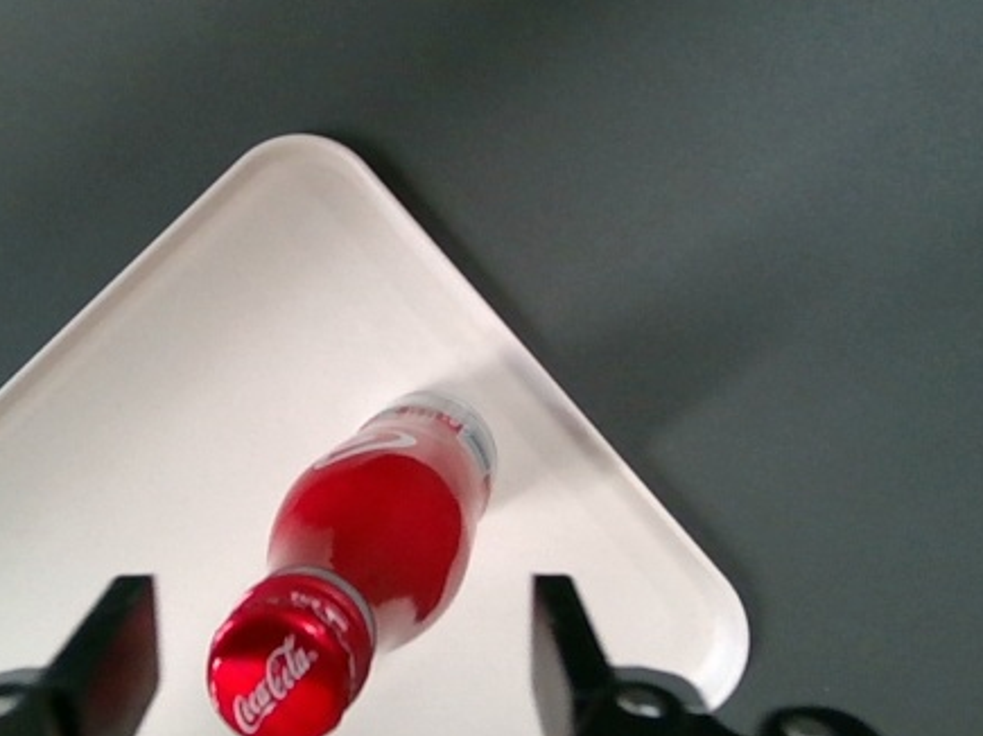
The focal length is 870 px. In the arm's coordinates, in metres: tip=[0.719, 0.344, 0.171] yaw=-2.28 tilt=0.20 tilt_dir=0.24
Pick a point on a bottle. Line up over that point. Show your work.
Bottle: at (369, 545)
Where the gripper would land: (340, 598)
Error right in the image ≈ -0.001 m
Error up in the image ≈ 0.000 m
Image right, in the arm's axes = (cos(yaw), sin(yaw)) = (cos(-2.28), sin(-2.28)) = (-0.651, -0.759)
Image up, in the arm's axes = (-sin(yaw), cos(yaw)) = (0.759, -0.651)
Move = error right × image right + error up × image up = -0.001 × (-0.651, -0.759) + 0.000 × (0.759, -0.651) = (0.001, 0.001) m
New position = tip + move = (0.719, 0.344) + (0.001, 0.001) = (0.720, 0.345) m
Distance to move = √(0.001² + 0.001²) = 0.001 m
Lined up to begin with (within 0.02 m)? 0.001 < 0.02, so yes
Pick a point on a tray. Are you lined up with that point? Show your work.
Tray: at (294, 303)
Where the gripper would land: (340, 598)
Error right in the image ≈ -0.056 m
Error up in the image ≈ 0.055 m
Image right, in the arm's axes = (cos(yaw), sin(yaw)) = (cos(-2.28), sin(-2.28)) = (-0.651, -0.759)
Image up, in the arm's axes = (-sin(yaw), cos(yaw)) = (0.759, -0.651)
Move = error right × image right + error up × image up = -0.056 × (-0.651, -0.759) + 0.055 × (0.759, -0.651) = (0.078, 0.007) m
New position = tip + move = (0.719, 0.344) + (0.078, 0.007) = (0.797, 0.351) m
Distance to move = √(0.078² + 0.007²) = 0.078 m
Lined up (within 0.02 m)? 0.078 ≥ 0.02, so no
